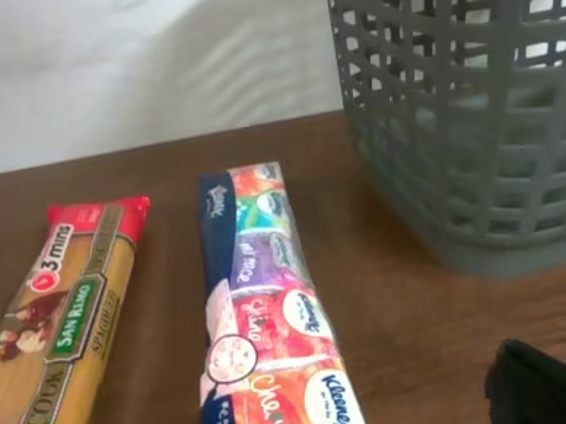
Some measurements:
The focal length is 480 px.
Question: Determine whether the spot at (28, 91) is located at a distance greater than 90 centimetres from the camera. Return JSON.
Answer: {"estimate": false}

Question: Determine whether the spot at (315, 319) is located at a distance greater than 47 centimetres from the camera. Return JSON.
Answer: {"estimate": false}

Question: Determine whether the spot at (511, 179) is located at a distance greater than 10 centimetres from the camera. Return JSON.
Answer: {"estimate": true}

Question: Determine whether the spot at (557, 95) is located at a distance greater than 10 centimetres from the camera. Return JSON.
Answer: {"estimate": true}

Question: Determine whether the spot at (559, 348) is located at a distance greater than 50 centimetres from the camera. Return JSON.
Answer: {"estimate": false}

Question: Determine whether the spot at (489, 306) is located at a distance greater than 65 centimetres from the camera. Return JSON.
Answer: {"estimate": false}

